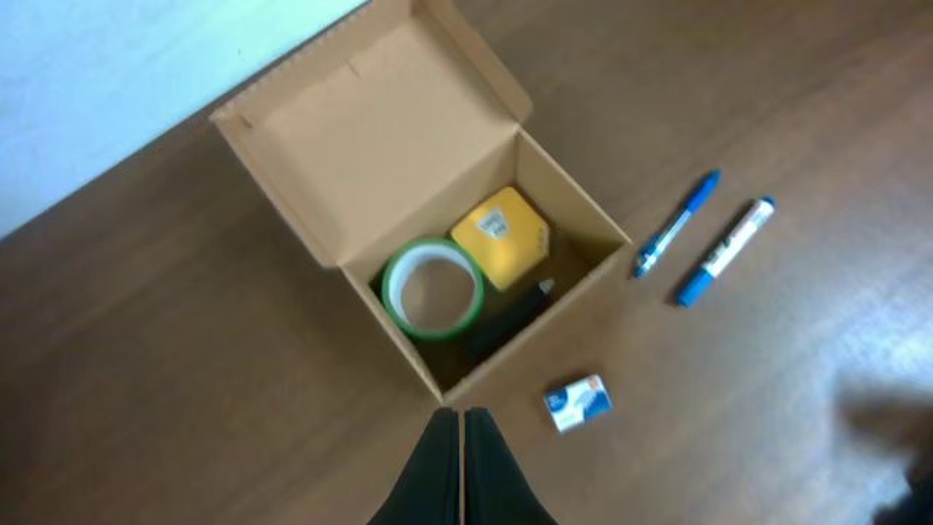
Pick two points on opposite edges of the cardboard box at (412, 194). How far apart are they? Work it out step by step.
Physical size ≈ 21.0 cm
Edges: (322, 265), (529, 104)
Size in pixels = √((529 − 322)² + (265 − 104)²) = 262 px
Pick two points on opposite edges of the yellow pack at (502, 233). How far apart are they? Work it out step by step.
Physical size ≈ 8.0 cm
Edges: (479, 207), (531, 267)
Size in pixels = √((531 − 479)² + (267 − 207)²) = 79 px
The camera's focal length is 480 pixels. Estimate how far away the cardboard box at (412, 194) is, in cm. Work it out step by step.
Distance = focal length × physical size ÷ size in pixels = 480 × 21.0 ÷ 262 = 38.5 cm
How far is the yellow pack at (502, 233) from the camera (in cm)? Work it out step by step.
Distance = focal length × physical size ÷ size in pixels = 480 × 8.0 ÷ 79 = 48.6 cm
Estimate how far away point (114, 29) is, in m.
0.432
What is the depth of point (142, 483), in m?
0.442
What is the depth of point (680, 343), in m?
0.440
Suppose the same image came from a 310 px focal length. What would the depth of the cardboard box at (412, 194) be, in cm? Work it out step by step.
Distance = focal length × physical size ÷ size in pixels = 310 × 21.0 ÷ 262 = 24.8 cm
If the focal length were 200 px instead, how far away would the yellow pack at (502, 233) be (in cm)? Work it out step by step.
Distance = focal length × physical size ÷ size in pixels = 200 × 8.0 ÷ 79 = 20.3 cm
